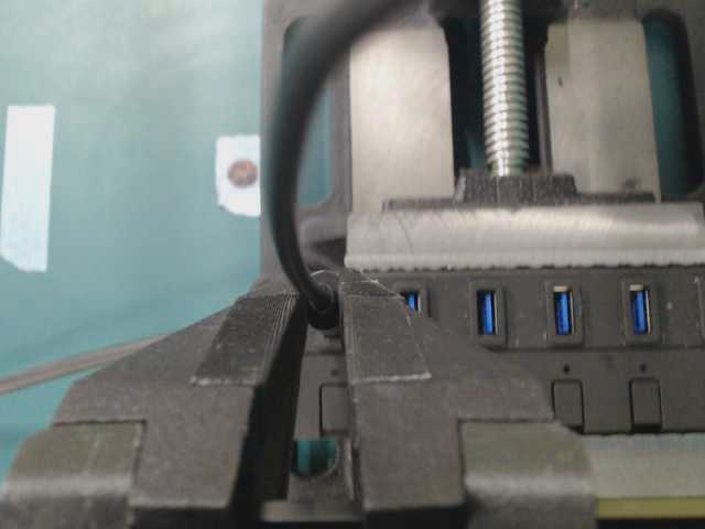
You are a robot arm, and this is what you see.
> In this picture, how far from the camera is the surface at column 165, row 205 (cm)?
25.8
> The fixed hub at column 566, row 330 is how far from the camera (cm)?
19.3
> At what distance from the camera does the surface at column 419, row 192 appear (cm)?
22.6
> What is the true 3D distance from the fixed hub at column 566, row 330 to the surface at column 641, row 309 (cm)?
2.1
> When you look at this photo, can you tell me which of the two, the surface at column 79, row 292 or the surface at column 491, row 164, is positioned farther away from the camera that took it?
surface at column 79, row 292
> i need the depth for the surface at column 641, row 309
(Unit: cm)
19.3
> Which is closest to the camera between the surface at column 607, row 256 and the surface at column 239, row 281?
surface at column 607, row 256
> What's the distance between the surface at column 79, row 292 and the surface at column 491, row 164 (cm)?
14.9
